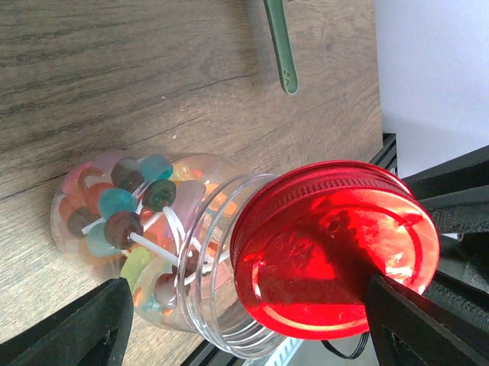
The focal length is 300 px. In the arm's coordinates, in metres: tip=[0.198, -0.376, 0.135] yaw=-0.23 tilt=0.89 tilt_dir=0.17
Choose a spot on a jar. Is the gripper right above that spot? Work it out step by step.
Jar: pixel (138, 213)
Where the gripper would land: (249, 294)
Error right in the picture ≈ -0.009 m
Error up in the picture ≈ 0.021 m
Picture right, in the arm's axes = (cos(yaw), sin(yaw)) = (cos(-0.23), sin(-0.23)) = (0.974, -0.228)
Picture up, in the arm's axes = (-sin(yaw), cos(yaw)) = (0.228, 0.974)
Move = error right · picture right + error up · picture up = -0.009 · (0.974, -0.228) + 0.021 · (0.228, 0.974) = (-0.004, 0.023) m
Goal = tip + move = (0.198, -0.376) + (-0.004, 0.023) = (0.194, -0.353) m
Distance to move = √((-0.004)² + 0.023²) = 0.023 m
Lined up (within 0.02 m)? 0.023 ≥ 0.02, so no
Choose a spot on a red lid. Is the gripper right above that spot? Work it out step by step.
Red lid: pixel (333, 223)
Where the gripper would land: (249, 294)
Error right in the picture ≈ 0.008 m
Error up in the picture ≈ 0.026 m
Picture right, in the arm's axes = (cos(yaw), sin(yaw)) = (cos(-0.23), sin(-0.23)) = (0.974, -0.228)
Picture up, in the arm's axes = (-sin(yaw), cos(yaw)) = (0.228, 0.974)
Move = error right · picture right + error up · picture up = 0.008 · (0.974, -0.228) + 0.026 · (0.228, 0.974) = (0.014, 0.024) m
Goal = tip + move = (0.198, -0.376) + (0.014, 0.024) = (0.212, -0.352) m
Distance to move = √(0.014² + 0.024²) = 0.028 m
Lined up (within 0.02 m)? 0.028 ≥ 0.02, so no
